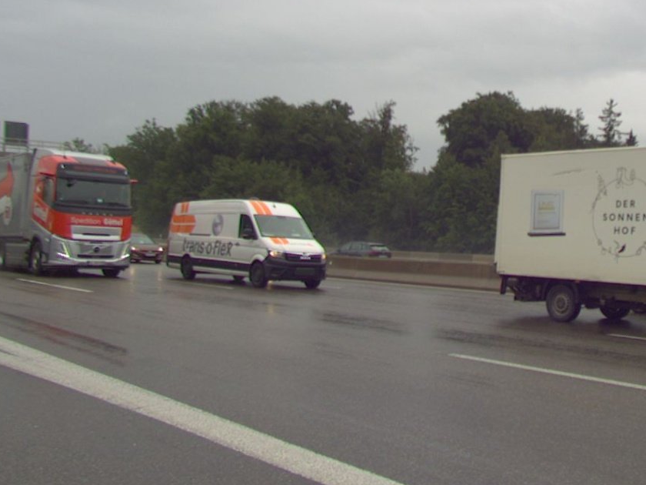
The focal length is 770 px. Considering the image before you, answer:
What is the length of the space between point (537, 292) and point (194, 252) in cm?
1405

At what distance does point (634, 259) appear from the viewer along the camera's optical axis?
12.3 m

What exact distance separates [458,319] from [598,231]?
3.00 m

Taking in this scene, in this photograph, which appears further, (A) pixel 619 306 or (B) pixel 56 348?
(B) pixel 56 348

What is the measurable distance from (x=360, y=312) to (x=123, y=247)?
41.3 ft

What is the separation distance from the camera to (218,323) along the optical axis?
12.8 metres

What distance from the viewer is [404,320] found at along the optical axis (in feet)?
44.1

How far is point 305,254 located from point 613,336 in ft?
40.1

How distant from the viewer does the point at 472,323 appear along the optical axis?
43.8 feet

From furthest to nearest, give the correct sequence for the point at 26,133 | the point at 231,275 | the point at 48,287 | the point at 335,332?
the point at 26,133 → the point at 231,275 → the point at 48,287 → the point at 335,332

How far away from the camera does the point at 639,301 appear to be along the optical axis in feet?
42.3

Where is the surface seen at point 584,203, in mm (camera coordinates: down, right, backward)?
(-669, 4680, -13168)

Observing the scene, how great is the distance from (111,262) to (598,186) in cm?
1699

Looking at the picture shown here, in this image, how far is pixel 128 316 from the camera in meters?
13.8

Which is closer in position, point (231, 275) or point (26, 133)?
point (231, 275)

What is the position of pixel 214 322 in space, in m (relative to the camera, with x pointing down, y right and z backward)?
(1.24, -1.70, -13.01)

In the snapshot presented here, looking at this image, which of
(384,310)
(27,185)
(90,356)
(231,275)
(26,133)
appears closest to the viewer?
(384,310)

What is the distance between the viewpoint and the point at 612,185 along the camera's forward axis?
1270 cm

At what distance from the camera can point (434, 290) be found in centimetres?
2534

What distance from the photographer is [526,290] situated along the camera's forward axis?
14.6 meters

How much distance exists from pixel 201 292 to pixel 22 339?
9.80 metres

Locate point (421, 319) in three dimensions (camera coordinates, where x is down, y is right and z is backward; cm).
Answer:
(135, 180, -1385)

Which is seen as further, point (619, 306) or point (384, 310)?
point (384, 310)
